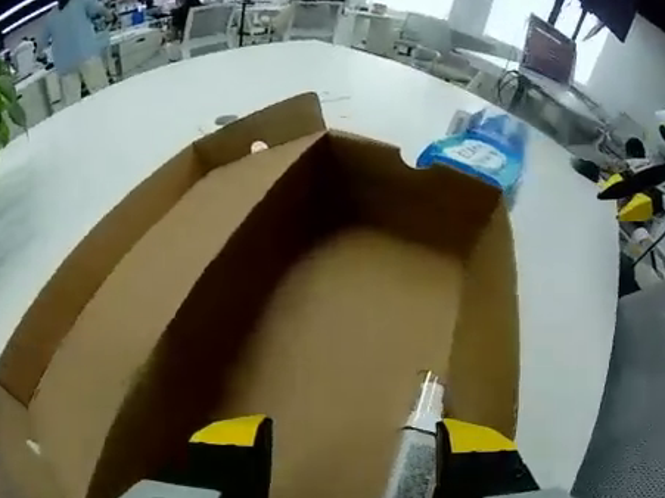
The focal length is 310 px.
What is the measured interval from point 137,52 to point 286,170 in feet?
9.526

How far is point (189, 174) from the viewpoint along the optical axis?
0.966 feet

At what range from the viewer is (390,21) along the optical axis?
3328mm

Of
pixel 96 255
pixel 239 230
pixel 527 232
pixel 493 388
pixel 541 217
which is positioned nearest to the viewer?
pixel 493 388

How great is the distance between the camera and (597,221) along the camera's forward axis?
1.304 ft

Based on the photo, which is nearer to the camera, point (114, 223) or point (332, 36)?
point (114, 223)

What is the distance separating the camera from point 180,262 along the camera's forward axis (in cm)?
15.5

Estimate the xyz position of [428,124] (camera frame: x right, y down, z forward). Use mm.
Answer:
(167, -227, 509)

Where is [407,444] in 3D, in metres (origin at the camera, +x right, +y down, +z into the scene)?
(0.040, 0.106, 0.142)

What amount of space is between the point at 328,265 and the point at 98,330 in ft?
0.598

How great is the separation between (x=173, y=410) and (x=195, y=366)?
0.089ft

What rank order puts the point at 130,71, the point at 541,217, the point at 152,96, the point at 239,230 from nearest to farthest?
1. the point at 239,230
2. the point at 541,217
3. the point at 152,96
4. the point at 130,71

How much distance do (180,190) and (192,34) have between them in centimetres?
237.0

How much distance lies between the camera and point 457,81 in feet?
7.879

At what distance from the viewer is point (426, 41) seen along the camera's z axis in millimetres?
2626

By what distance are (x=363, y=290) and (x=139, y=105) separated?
59.2 centimetres

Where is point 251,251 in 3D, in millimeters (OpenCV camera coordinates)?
(-48, 1, 181)

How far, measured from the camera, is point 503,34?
113.04 inches

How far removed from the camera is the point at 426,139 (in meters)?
0.460

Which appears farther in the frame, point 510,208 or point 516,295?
point 510,208

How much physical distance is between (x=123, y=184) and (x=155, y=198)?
0.368 feet

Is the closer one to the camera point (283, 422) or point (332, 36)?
point (283, 422)

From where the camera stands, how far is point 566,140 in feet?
4.915
